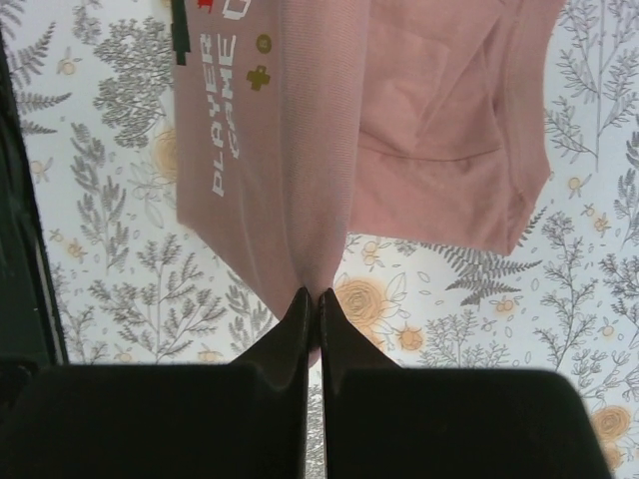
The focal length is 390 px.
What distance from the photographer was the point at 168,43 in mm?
257

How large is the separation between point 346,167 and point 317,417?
0.103 meters

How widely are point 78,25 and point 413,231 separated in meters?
0.268

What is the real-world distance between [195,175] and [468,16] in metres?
0.208

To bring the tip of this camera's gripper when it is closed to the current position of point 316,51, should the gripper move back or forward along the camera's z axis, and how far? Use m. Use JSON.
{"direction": "back", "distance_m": 0.023}

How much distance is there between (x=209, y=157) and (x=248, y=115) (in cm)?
6.2

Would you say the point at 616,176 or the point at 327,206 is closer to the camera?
the point at 327,206

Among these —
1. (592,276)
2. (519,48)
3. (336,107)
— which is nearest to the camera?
(336,107)

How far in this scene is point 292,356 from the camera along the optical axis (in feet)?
0.271

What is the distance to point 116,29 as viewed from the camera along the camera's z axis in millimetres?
253

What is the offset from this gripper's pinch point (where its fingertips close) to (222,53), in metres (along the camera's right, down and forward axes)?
(-0.043, -0.105, 0.027)

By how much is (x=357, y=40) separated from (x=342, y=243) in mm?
69

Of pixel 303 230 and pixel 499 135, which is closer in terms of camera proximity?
pixel 303 230

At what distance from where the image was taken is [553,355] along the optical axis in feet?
1.089

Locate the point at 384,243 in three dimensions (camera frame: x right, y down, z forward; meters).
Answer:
(0.050, 0.000, 0.300)

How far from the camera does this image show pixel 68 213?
285mm

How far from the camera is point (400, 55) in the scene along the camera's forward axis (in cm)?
26.4

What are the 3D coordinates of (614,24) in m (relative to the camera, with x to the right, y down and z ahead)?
(0.200, -0.149, 0.264)

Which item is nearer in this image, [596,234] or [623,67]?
[623,67]

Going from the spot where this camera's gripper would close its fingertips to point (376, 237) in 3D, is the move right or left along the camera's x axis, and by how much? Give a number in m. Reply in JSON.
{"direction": "right", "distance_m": 0.045}

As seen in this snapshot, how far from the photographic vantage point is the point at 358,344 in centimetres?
9.0

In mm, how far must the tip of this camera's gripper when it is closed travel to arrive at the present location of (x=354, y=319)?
175

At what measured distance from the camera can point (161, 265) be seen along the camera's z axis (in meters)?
0.298

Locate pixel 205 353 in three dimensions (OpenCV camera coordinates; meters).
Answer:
(-0.094, 0.090, 0.320)

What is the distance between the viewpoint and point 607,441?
1.178 ft

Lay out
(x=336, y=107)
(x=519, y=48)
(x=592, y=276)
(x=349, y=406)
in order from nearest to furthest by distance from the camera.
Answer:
(x=349, y=406)
(x=336, y=107)
(x=519, y=48)
(x=592, y=276)
